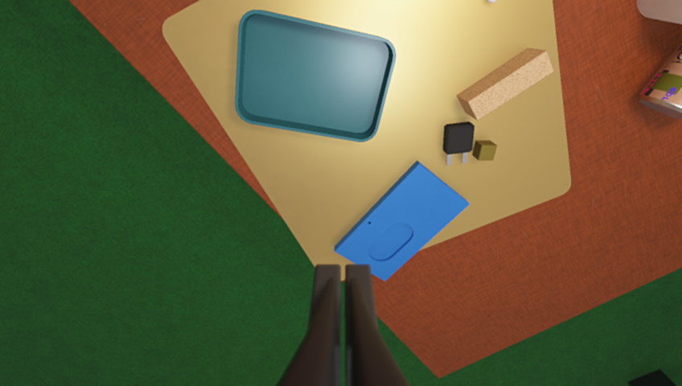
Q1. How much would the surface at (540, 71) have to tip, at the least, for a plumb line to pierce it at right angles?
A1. 0°

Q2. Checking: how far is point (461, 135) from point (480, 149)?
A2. 3.6 cm

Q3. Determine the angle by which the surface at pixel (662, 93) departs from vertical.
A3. 14°

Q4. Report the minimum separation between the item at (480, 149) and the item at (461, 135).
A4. 0.8 cm

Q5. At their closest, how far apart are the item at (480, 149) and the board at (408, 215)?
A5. 5.4 cm

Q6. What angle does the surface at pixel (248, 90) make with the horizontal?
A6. 0°

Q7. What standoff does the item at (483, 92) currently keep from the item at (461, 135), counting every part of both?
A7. 1.2 cm

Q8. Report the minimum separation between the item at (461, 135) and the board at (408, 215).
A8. 2.1 cm

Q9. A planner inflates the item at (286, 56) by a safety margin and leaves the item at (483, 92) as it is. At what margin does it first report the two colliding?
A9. 9.6 cm

